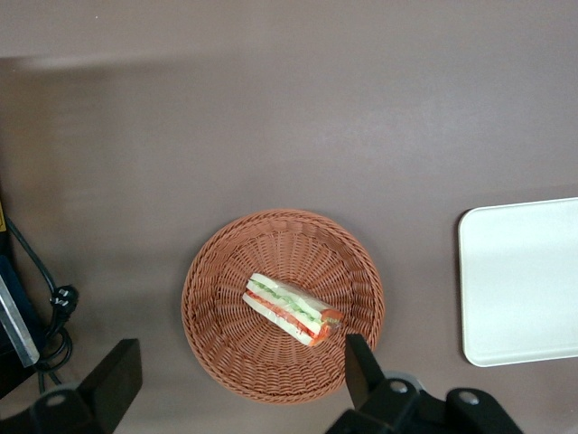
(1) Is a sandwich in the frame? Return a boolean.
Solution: True
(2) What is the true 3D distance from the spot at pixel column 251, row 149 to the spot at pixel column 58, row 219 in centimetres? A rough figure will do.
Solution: Approximately 32 centimetres.
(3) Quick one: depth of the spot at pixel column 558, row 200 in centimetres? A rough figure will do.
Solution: Approximately 55 centimetres.
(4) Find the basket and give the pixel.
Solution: column 212, row 339
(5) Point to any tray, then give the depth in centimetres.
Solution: column 524, row 281, 56 centimetres
